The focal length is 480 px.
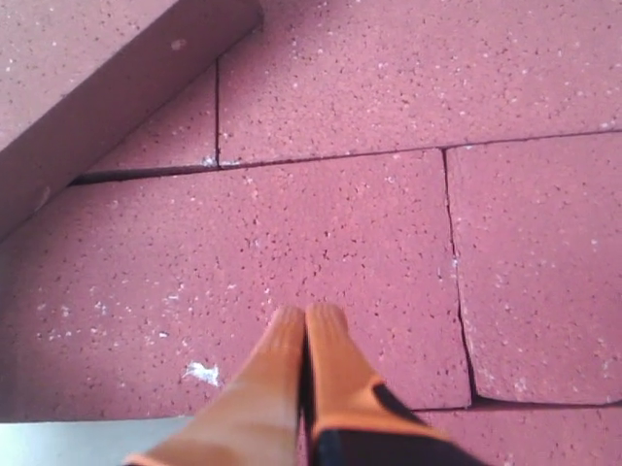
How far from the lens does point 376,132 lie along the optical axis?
227 millimetres

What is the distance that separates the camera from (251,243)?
228 millimetres

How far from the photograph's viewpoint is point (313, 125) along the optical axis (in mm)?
232

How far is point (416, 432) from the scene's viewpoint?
0.07 metres

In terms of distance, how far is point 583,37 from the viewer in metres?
0.22

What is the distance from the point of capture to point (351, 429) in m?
0.07

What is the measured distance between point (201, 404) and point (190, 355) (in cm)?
2.2

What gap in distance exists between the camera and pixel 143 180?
241 mm

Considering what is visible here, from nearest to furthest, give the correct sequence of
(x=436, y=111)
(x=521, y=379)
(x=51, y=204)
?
(x=521, y=379)
(x=436, y=111)
(x=51, y=204)

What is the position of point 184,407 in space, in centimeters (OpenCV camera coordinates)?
(-5.7, 8.8, 21.9)

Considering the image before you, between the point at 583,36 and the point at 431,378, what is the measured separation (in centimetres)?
17.0

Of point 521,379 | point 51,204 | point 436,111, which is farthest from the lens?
point 51,204

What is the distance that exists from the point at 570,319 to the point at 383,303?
77mm

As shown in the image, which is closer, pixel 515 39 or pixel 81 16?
pixel 81 16

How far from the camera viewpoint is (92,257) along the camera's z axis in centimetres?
23.7

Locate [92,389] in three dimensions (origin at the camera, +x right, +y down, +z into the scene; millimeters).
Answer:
(-101, 83, 226)

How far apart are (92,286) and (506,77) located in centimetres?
22.1

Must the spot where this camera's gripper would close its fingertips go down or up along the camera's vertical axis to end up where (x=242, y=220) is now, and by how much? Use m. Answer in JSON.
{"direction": "up", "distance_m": 0.028}

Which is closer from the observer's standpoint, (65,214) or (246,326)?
(246,326)

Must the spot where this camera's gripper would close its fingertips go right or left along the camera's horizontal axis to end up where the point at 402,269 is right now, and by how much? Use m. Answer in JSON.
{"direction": "right", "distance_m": 0.043}

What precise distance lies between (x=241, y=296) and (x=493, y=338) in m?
0.11

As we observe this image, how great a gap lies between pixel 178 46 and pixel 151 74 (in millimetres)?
18

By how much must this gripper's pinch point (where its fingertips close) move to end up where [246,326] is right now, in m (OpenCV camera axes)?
(-0.028, 0.021, 0.101)

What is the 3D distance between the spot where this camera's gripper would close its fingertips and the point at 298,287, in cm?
10.1

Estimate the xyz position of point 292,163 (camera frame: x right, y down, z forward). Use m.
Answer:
(-0.008, -0.024, 0.231)

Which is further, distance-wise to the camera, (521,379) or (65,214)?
(65,214)

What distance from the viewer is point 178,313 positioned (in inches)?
8.93
